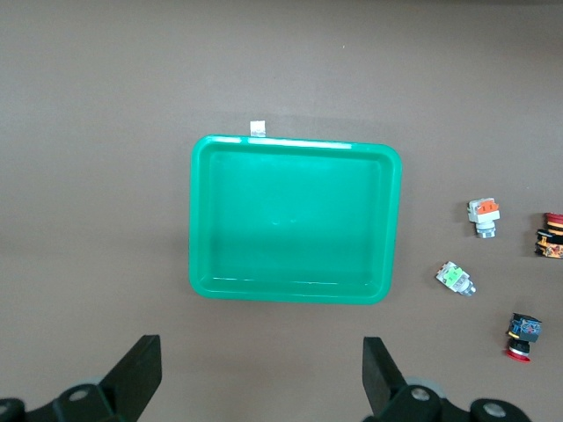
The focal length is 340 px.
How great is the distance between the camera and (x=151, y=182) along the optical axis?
56.2 centimetres

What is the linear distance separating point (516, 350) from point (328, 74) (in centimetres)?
57.5

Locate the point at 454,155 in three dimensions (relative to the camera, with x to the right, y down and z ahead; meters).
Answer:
(0.286, -0.100, 0.570)

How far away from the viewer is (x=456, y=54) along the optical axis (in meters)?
0.55

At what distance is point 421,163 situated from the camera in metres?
0.57

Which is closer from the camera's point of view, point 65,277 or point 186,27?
point 186,27

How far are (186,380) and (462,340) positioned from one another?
0.51 metres

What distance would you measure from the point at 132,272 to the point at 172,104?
0.952ft

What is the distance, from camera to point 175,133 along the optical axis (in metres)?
0.55

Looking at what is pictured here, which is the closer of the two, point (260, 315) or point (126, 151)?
point (126, 151)

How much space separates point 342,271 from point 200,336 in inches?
10.86

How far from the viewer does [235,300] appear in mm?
593

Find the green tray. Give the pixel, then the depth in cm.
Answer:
(290, 220), 57.7 cm

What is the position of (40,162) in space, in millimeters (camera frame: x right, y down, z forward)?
(-398, -86, 553)

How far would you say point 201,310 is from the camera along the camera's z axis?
23.39 inches

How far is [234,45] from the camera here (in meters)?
0.54

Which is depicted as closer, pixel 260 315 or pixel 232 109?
pixel 232 109

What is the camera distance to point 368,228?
1.911 feet
